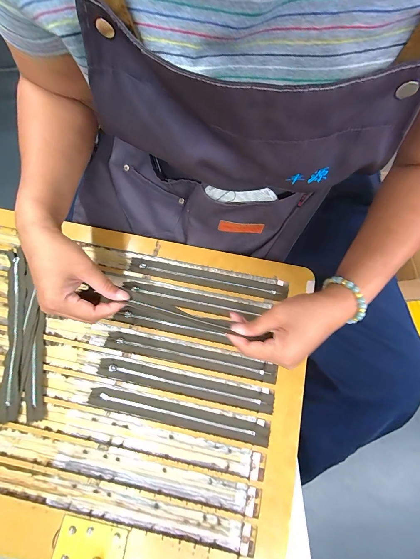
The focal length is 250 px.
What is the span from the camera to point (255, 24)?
0.553ft

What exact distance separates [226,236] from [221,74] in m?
0.23

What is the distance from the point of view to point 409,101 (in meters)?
0.18

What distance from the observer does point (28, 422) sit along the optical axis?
1.174 feet

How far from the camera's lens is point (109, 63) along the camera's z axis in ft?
0.64

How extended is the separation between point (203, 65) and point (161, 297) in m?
0.30

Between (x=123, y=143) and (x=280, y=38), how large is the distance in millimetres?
269

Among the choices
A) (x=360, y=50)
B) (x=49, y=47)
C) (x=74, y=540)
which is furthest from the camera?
(x=74, y=540)

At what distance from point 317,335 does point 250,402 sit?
0.16m

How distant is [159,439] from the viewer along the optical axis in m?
0.35

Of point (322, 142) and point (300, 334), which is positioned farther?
point (300, 334)

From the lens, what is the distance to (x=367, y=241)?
0.30 metres

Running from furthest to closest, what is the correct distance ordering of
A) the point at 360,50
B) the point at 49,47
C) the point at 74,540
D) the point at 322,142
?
1. the point at 74,540
2. the point at 49,47
3. the point at 322,142
4. the point at 360,50

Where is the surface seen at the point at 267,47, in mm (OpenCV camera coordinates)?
(41, -166, 182)

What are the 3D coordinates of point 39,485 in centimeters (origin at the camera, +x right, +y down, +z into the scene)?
(-22.8, 27.6, 34.1)

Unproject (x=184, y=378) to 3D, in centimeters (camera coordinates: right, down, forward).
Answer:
(-3.9, 14.7, 37.8)

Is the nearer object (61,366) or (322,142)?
(322,142)

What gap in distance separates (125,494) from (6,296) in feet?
1.12

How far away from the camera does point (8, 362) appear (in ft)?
1.23

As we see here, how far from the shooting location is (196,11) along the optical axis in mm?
173

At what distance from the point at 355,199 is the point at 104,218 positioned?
0.41 m

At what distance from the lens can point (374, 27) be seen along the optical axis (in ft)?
0.51

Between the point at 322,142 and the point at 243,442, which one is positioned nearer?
the point at 322,142
